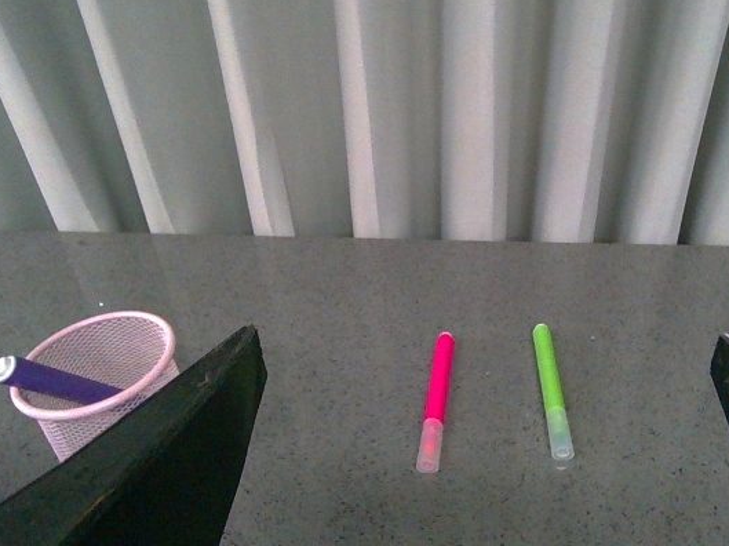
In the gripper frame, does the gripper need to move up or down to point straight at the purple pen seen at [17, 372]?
down
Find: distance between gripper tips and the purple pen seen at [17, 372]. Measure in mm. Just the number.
305
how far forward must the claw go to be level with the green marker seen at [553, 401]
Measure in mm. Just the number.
216
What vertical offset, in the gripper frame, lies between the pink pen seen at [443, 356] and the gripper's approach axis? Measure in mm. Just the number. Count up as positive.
-259
